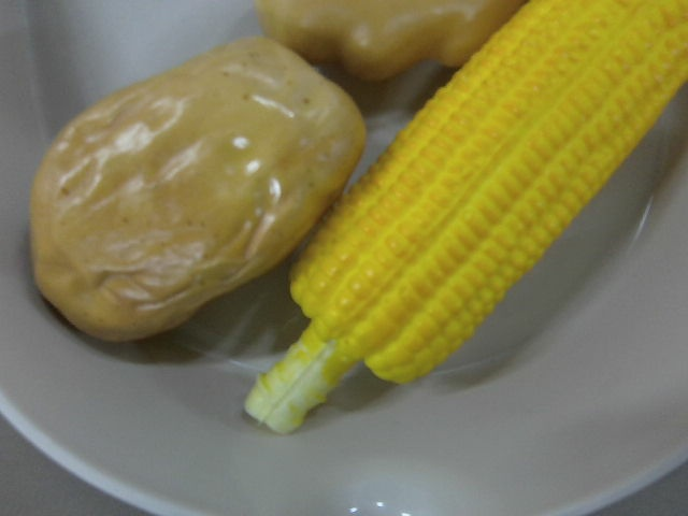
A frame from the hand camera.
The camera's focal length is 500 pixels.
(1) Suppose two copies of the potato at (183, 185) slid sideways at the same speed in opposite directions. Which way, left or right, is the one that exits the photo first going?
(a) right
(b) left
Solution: b
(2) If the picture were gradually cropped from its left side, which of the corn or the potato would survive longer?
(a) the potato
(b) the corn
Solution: b
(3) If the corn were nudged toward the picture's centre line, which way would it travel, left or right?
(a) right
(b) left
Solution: b
